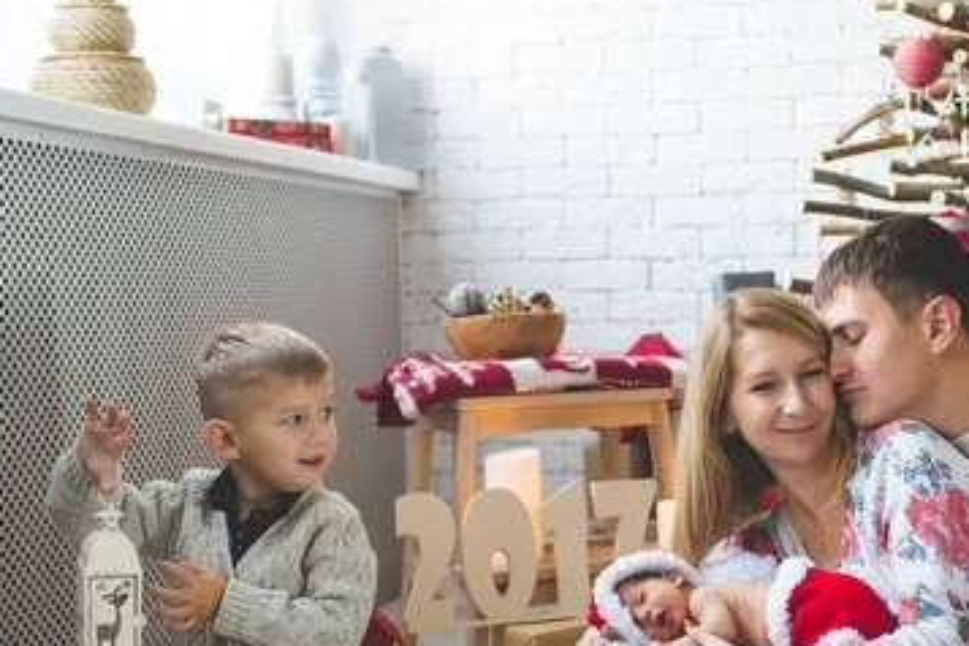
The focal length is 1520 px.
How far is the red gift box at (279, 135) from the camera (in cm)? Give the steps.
Edge pixels: (225, 120), (333, 138)
Actual size ≈ 25.7 cm
Size in the image = √((333 − 225)² + (138 − 120)²) = 109 px
Distance from the camera = focal length × actual size ÷ size in the image = 1520 × 25.7 ÷ 109 = 358.4 cm
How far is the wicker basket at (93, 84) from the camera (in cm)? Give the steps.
Edge pixels: (35, 67), (156, 90)
Actual size ≈ 22.1 cm
Size in the image = √((156 − 35)² + (90 − 67)²) = 123 px
Distance from the camera = focal length × actual size ÷ size in the image = 1520 × 22.1 ÷ 123 = 273.1 cm
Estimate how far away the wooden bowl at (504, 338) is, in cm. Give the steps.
Edge pixels: (444, 336), (565, 331)
Actual size ≈ 24.0 cm
Size in the image = √((565 − 444)² + (336 − 331)²) = 121 px
Distance from the camera = focal length × actual size ÷ size in the image = 1520 × 24.0 ÷ 121 = 301.5 cm
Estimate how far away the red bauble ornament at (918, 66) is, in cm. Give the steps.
Edge pixels: (918, 35), (918, 90)
Actual size ≈ 10.2 cm
Size in the image = 90 − 35 = 55 px
Distance from the camera = focal length × actual size ÷ size in the image = 1520 × 10.2 ÷ 55 = 281.9 cm
